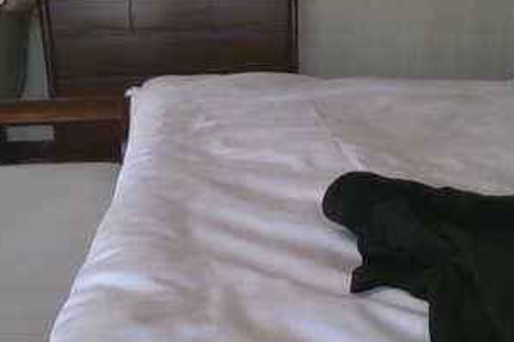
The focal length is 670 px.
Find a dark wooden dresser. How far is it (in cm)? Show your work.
Position in the image: (111, 33)
Edges: (44, 42), (296, 26)
Size in pixels = √((296 - 44)² + (42 - 26)²) = 253 px
Real size ≈ 112.7 cm
Depth = focal length × real size / size in pixels = 670 × 112.7 / 253 = 298.5 cm
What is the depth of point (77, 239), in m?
1.10
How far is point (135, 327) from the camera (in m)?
0.45
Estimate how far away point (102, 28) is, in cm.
297.8
